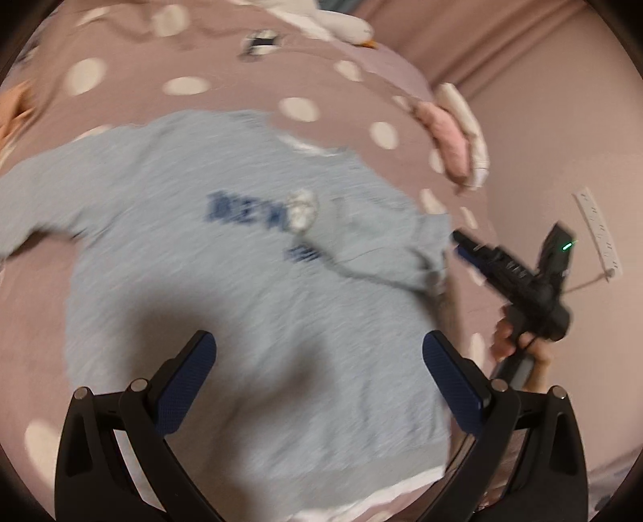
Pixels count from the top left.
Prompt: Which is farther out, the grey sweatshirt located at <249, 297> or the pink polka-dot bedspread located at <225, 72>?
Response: pink polka-dot bedspread

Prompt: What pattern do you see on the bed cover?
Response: It has pale cream dots scattered over a dusty pink background.

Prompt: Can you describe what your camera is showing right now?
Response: Your dark gripper jaws are over a grey long-sleeved top laid on a bed, while a hand at the right holds another black device near a wall with a power strip.

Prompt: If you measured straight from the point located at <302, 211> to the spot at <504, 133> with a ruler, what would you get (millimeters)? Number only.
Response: 1306

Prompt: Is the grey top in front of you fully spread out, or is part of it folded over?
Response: It is mostly spread out, with one sleeve folded across the front.

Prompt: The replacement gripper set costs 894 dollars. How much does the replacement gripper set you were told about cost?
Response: The replacement gripper set costs 894 dollars.

